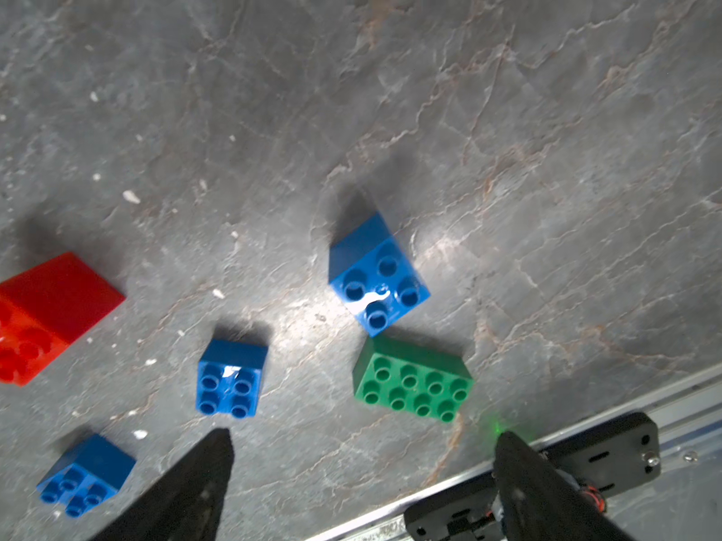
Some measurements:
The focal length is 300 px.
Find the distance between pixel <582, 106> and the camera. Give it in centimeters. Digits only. 14.2
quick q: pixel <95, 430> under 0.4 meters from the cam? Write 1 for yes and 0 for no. 1
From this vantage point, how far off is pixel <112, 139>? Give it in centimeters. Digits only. 13.4
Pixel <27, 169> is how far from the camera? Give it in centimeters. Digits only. 13.6
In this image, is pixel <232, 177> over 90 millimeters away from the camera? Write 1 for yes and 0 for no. 1
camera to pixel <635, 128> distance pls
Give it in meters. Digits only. 0.147
